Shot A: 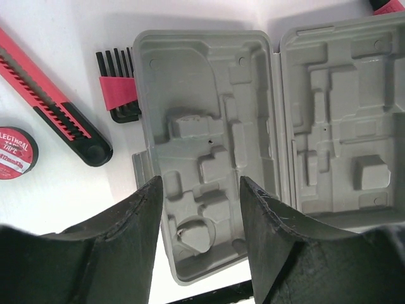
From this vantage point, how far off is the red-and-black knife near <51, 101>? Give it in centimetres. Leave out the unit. 19.5
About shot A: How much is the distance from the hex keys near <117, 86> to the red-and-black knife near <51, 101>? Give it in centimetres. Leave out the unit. 5.3
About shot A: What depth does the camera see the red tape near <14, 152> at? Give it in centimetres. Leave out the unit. 19.6
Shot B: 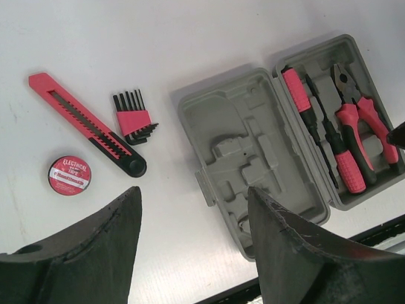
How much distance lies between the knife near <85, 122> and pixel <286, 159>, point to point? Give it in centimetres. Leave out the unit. 23.9
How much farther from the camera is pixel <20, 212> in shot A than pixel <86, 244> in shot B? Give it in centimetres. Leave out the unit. 13.5
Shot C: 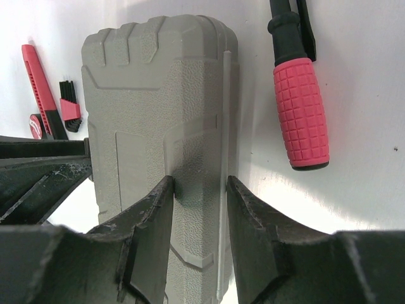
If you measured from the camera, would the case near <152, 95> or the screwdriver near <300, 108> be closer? screwdriver
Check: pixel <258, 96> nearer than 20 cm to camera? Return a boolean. True
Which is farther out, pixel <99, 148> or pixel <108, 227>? pixel <99, 148>
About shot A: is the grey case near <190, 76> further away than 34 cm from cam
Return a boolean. False
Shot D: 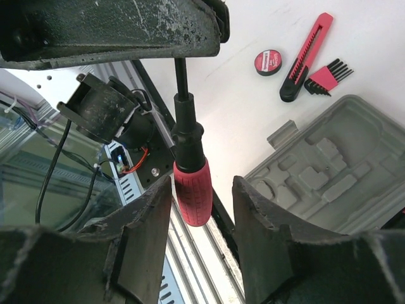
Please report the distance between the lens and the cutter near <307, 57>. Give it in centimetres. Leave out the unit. 37.1
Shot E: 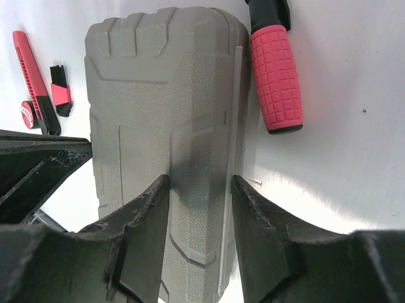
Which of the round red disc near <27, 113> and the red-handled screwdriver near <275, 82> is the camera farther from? round red disc
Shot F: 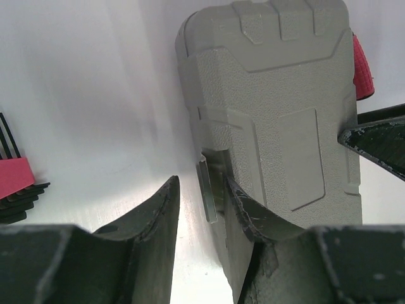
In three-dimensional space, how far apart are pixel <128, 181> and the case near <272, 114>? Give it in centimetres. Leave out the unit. 10.5
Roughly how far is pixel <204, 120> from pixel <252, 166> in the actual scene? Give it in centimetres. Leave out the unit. 4.2
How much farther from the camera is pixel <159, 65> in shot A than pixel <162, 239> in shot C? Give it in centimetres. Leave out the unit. 9.2
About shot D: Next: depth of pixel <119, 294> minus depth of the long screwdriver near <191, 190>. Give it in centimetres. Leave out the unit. -7.7
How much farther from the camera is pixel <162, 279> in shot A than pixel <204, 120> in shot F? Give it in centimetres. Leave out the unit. 9.8
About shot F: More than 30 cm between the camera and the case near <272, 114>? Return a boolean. False
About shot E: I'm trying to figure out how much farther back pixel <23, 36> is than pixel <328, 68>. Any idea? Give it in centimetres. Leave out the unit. 20.5
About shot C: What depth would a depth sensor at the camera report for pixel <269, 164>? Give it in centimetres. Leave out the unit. 15.9
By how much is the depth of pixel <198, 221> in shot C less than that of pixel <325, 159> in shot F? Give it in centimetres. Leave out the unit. 2.9
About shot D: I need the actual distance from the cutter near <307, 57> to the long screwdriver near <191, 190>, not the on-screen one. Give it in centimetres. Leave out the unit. 32.7
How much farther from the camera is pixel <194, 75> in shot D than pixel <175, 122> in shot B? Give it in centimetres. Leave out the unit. 11.7
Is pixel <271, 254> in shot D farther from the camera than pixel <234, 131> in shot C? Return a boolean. False
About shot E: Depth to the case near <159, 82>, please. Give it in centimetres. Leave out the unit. 13.7
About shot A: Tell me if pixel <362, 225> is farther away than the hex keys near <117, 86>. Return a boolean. True
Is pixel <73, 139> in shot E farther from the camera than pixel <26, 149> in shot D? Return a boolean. False
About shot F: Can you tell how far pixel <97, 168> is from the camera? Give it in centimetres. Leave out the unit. 15.8
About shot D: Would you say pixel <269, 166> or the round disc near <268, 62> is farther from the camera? round disc near <268, 62>
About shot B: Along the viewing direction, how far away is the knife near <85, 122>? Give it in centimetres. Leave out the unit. 31.1
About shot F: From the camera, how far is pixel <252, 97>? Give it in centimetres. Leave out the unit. 15.2
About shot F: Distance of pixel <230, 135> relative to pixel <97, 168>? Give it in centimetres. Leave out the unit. 8.7
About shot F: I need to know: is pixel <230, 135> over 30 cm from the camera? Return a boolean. False
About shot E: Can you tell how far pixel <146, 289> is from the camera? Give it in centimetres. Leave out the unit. 7.6
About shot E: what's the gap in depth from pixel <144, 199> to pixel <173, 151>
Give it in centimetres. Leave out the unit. 3.9
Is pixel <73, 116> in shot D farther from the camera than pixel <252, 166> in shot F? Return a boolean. True
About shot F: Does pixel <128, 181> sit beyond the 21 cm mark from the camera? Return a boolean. False
